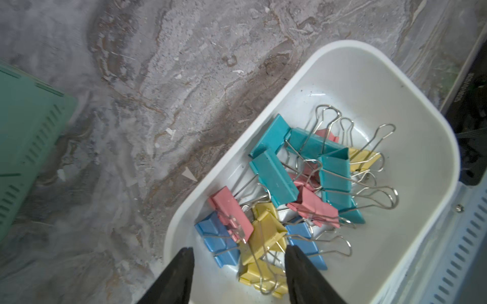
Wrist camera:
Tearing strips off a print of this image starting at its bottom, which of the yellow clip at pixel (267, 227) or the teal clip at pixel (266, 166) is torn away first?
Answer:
the yellow clip
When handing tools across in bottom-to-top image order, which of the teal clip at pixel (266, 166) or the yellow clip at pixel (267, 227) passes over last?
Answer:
the teal clip
